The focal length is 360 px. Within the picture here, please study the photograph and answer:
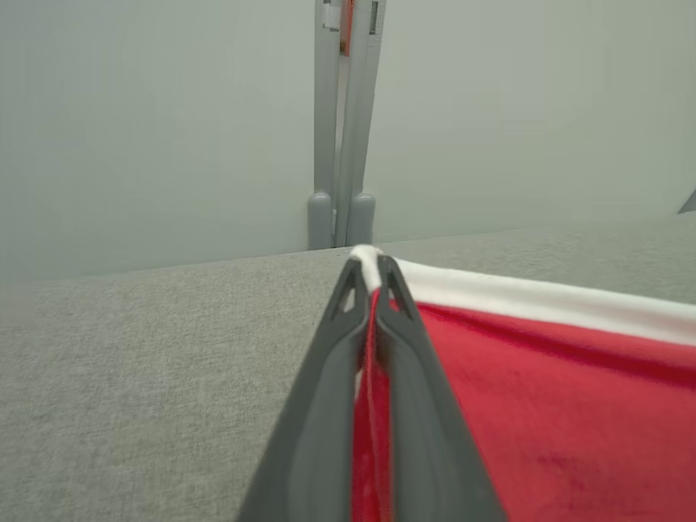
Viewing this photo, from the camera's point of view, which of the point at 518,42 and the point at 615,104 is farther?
the point at 615,104

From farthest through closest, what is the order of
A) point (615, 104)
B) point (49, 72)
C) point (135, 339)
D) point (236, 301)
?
point (615, 104), point (49, 72), point (236, 301), point (135, 339)

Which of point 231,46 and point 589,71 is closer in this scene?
point 231,46

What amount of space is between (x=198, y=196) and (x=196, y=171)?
0.04 m

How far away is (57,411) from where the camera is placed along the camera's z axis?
16.4 cm

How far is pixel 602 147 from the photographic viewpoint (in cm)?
60.3

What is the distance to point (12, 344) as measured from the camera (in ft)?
0.63

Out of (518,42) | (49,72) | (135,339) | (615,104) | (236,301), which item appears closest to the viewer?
(135,339)

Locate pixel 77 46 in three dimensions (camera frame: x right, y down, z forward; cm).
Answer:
(-29.3, -23.3, 37.3)

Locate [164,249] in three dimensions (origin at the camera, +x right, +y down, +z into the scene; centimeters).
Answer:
(-28.6, -1.9, 56.2)

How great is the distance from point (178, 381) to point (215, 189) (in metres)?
0.39

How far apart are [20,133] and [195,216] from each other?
0.725 feet

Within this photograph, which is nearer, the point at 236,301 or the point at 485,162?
the point at 236,301

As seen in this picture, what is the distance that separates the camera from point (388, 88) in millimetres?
466

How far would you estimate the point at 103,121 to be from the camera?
427 mm

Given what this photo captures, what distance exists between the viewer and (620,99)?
544mm

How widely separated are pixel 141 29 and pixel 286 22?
0.518 feet

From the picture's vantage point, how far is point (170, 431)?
0.16 meters

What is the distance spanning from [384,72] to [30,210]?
0.51 meters

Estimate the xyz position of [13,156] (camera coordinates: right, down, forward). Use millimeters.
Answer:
(-412, -128, 429)

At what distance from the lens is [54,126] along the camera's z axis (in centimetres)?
41.8

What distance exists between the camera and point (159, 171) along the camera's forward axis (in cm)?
48.3

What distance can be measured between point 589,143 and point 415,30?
38.7 centimetres
